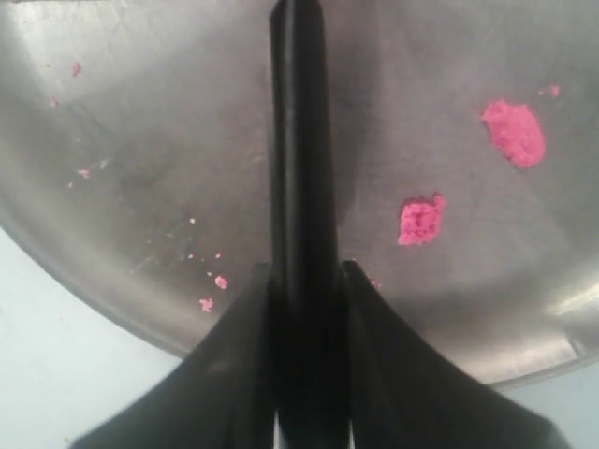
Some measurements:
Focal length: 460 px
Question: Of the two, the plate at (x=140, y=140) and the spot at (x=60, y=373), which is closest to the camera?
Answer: the plate at (x=140, y=140)

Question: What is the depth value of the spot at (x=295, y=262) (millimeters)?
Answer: 106 millimeters

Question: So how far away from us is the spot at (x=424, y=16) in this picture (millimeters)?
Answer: 123 millimeters

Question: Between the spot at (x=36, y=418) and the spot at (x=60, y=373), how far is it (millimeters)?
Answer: 22 millimeters

